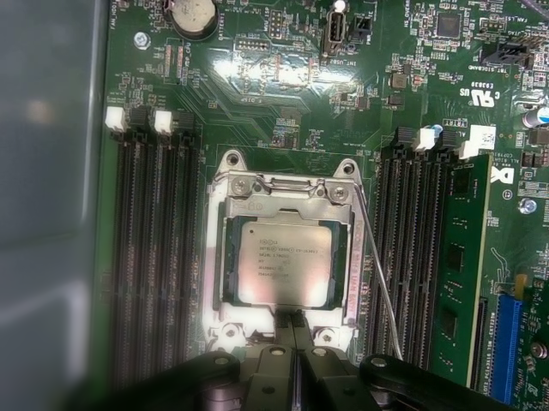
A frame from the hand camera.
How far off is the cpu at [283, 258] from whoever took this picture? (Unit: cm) 16.0 cm
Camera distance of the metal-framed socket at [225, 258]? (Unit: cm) 16.4 cm
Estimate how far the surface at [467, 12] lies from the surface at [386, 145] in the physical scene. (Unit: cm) 7.8 cm
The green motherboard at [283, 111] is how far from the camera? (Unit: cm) 16.5 cm
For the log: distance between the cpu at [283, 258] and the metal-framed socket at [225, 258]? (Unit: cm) 2.8 cm
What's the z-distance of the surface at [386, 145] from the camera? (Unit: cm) 16.8 cm
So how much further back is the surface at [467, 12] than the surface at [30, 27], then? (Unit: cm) 5.4 cm
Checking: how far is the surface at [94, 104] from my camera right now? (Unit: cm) 15.6 cm
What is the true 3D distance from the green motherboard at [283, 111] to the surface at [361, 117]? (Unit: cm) 3.9 cm
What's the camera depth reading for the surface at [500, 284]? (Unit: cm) 17.4 cm
